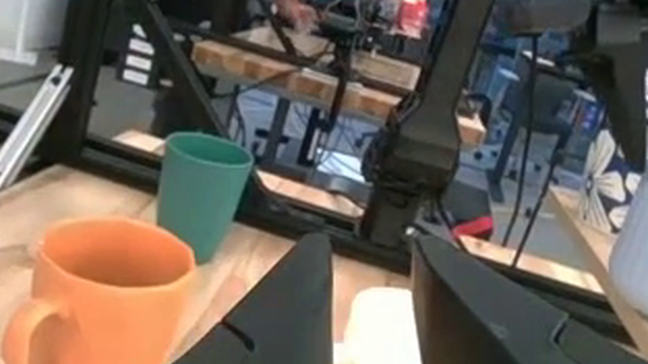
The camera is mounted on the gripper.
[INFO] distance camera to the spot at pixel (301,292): 8 centimeters.
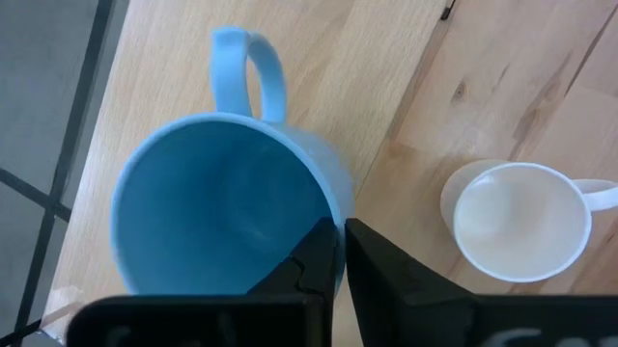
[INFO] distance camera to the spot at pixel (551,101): 28 centimeters.
